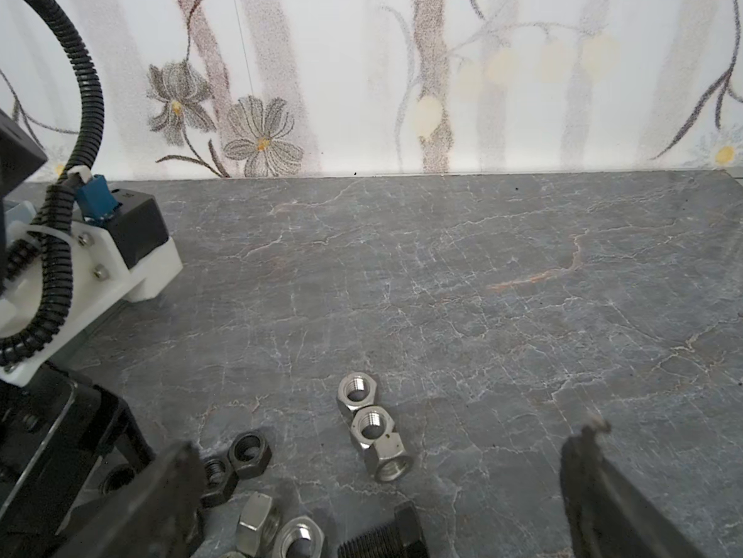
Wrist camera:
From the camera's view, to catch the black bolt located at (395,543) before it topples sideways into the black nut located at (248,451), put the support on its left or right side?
left

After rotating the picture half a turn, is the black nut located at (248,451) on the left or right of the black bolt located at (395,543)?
right

